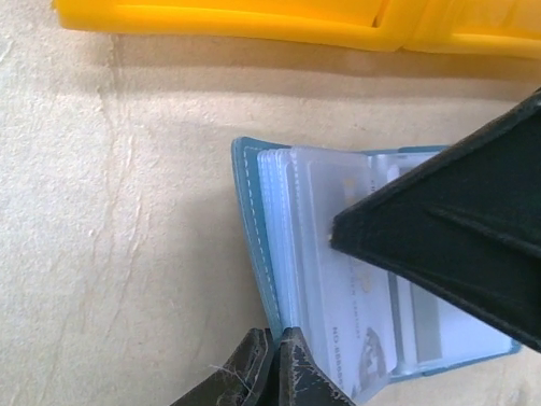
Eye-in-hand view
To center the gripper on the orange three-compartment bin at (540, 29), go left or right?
Right, that's it.
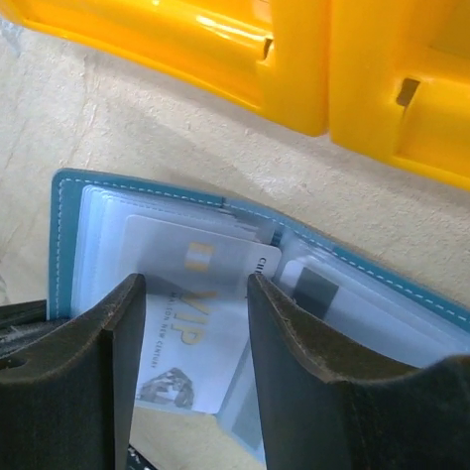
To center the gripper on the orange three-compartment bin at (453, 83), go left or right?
Right, that's it.
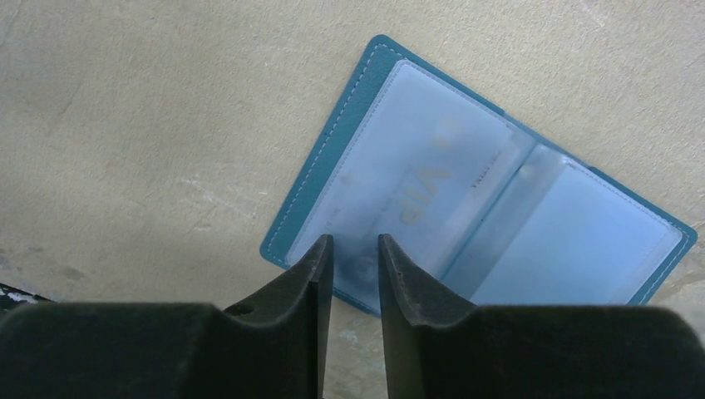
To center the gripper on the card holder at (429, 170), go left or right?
Right, that's it.
